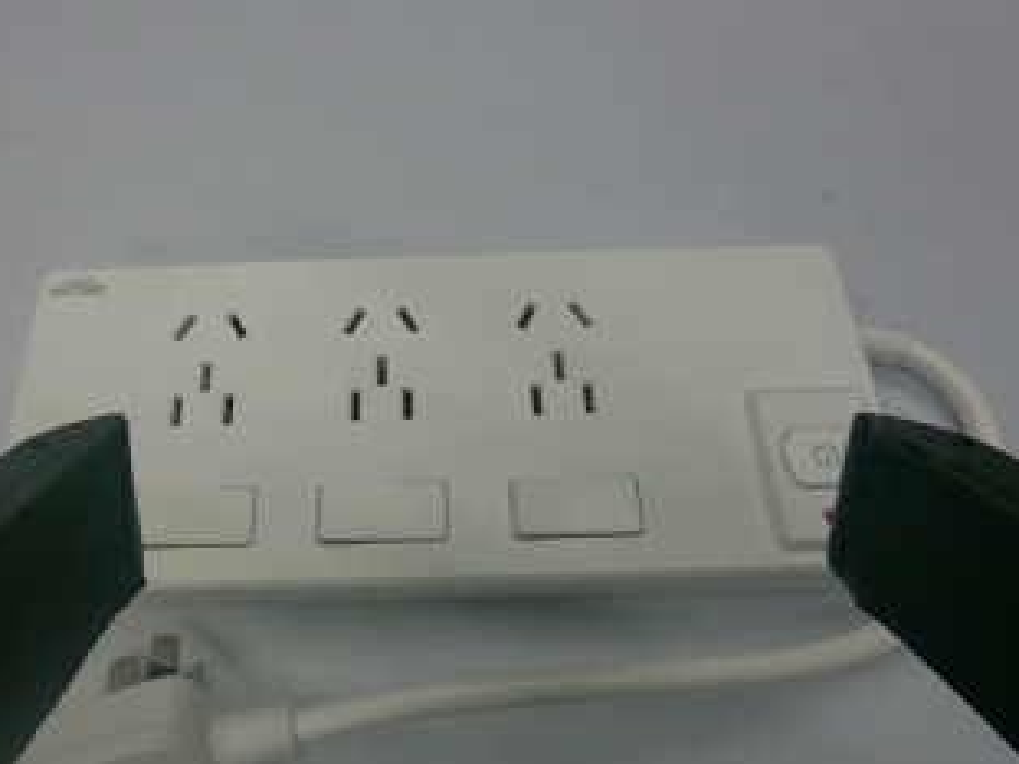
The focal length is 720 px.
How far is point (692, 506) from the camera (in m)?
0.162
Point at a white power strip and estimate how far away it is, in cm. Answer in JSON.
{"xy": [519, 421], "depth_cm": 17.2}
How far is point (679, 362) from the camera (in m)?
0.177
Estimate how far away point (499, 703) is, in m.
0.144
